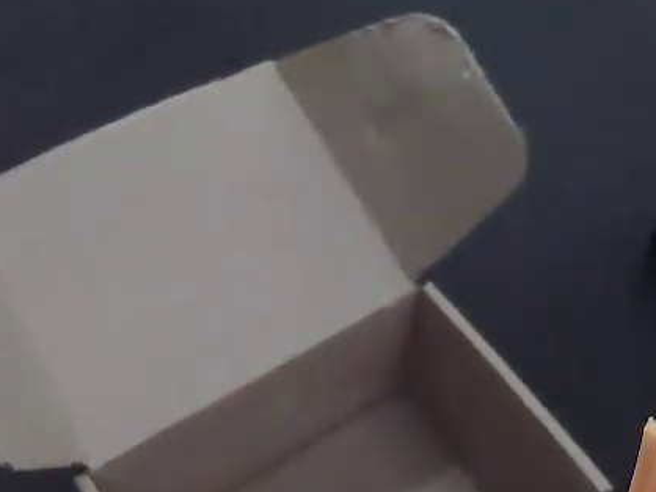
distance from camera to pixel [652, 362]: 19 in
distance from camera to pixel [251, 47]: 25 in
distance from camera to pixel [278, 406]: 15 in
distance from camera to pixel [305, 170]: 15 in
